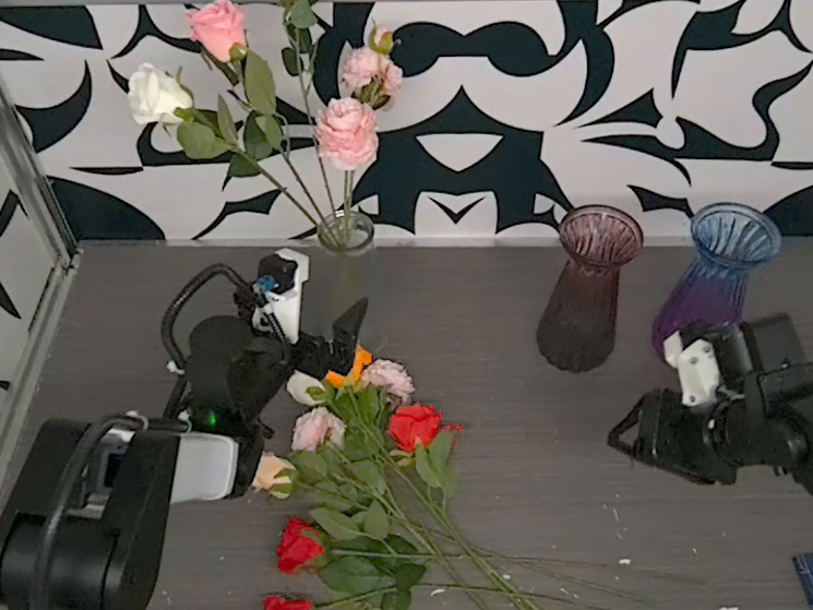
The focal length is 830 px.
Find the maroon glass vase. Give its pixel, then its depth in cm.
(583, 301), 101.3 cm
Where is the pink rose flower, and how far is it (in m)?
(222, 26), 0.842 m
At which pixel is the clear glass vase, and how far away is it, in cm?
(344, 231), 99.9 cm
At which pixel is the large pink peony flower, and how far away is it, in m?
(346, 129), 0.881 m
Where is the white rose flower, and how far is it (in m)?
(156, 95), 0.766 m
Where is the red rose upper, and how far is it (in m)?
(414, 427), 0.978 m
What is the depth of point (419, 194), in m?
1.234
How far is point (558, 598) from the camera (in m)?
0.896
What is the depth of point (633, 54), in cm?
105.8
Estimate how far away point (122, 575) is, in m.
0.515
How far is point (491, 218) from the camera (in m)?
1.270
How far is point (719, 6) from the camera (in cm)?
101.2
